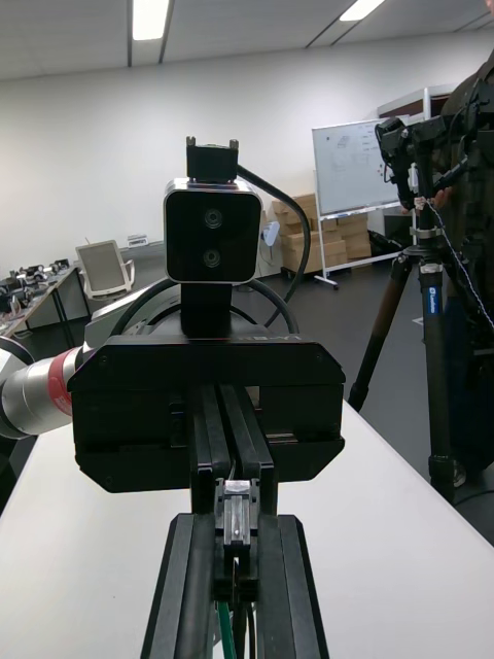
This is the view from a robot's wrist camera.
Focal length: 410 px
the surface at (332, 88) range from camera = 478 cm
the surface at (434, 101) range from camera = 450 cm
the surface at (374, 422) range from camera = 212 cm
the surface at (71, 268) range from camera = 443 cm
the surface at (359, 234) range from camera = 473 cm
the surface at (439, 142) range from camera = 79 cm
